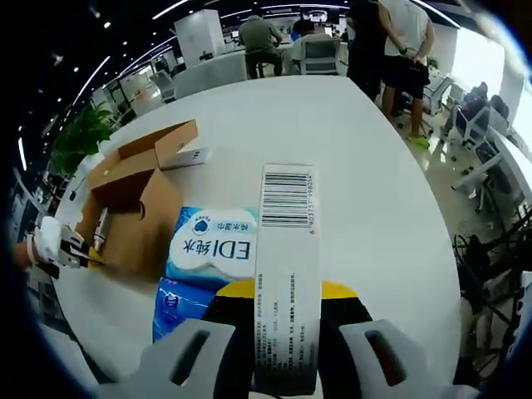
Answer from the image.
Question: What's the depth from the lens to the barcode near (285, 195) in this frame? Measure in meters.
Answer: 0.088 meters.

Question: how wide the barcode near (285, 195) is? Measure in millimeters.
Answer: 23 millimeters.

